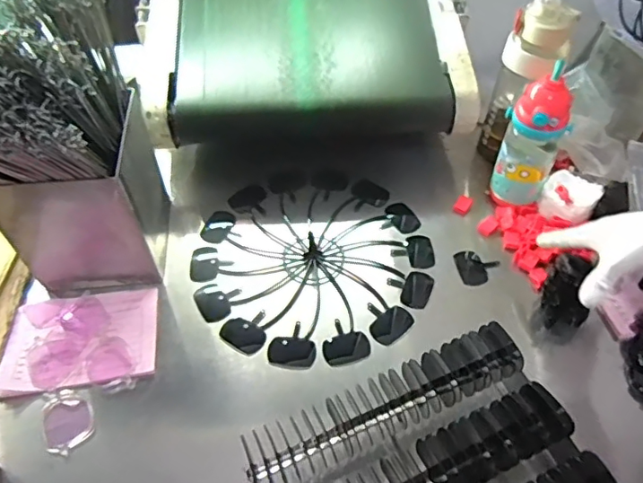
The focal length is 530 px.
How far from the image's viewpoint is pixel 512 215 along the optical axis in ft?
2.565

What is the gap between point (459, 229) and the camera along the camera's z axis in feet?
2.545

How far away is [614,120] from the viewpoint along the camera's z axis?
2.597 feet

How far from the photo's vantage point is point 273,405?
646 mm

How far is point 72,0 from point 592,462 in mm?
649

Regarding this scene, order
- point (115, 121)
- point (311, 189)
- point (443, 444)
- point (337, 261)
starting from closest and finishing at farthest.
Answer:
point (443, 444)
point (115, 121)
point (337, 261)
point (311, 189)

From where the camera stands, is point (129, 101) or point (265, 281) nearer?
point (129, 101)

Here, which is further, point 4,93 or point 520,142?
point 520,142

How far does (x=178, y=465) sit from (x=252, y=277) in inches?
45.78

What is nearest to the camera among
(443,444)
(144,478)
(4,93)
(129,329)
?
(4,93)

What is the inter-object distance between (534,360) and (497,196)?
0.245m

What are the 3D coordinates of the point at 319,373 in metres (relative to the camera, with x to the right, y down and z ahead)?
(-0.002, 0.159, 0.641)

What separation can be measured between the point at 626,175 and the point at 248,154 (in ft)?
1.773

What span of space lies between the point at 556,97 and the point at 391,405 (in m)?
0.439

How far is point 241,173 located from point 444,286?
34.8 cm

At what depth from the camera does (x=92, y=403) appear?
0.621m

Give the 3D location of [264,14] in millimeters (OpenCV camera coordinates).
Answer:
(-90, -358, 848)

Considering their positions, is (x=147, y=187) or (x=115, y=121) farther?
(x=147, y=187)

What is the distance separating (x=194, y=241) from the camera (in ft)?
2.532

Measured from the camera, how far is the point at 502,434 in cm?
50.7

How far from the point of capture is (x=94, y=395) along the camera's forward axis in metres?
0.627

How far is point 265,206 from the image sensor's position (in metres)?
0.817

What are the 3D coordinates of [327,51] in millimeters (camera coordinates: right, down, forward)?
(10, -288, 810)
